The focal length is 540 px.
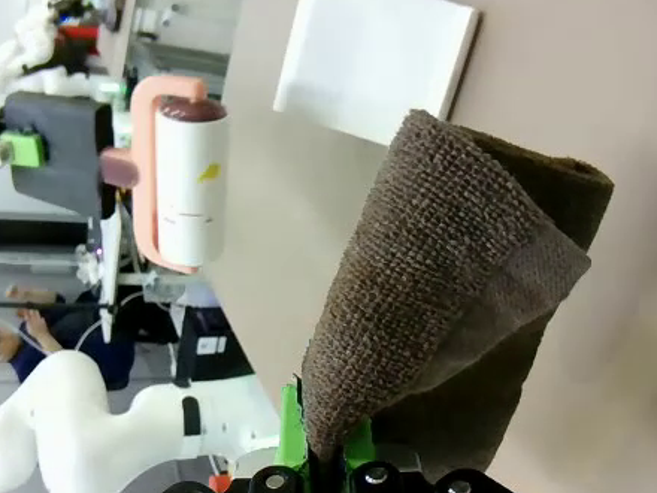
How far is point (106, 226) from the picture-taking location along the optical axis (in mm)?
2211

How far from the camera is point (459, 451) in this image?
0.476ft

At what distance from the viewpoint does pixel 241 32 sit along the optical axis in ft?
2.296

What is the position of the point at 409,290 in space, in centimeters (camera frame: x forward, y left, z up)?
(10.6, -1.6, -0.9)

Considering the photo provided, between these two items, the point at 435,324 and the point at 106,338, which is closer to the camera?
the point at 435,324

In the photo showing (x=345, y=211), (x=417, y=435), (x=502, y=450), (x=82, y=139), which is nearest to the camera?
(x=417, y=435)

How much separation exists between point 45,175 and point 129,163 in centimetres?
7.7

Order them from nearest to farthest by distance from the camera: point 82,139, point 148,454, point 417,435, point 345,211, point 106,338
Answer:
point 417,435
point 82,139
point 345,211
point 148,454
point 106,338

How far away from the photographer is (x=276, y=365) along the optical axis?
572 mm

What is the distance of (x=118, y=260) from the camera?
209.1cm

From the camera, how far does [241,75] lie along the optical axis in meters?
0.689

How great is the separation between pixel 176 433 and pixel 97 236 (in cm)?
198.8

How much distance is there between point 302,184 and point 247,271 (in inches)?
6.45

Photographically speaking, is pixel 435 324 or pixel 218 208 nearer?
pixel 435 324

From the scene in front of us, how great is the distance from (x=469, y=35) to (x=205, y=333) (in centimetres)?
193.7

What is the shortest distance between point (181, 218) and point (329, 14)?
0.167 metres

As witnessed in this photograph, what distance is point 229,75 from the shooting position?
0.726 meters

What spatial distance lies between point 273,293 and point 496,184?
1.618ft

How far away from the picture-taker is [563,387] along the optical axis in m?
0.266

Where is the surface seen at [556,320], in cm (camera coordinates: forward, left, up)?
(27.4, -12.2, -3.9)

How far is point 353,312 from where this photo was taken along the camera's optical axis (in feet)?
0.360

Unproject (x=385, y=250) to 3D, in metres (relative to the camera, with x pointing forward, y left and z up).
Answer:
(0.106, -0.011, -0.001)

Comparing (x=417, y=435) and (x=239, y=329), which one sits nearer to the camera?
(x=417, y=435)
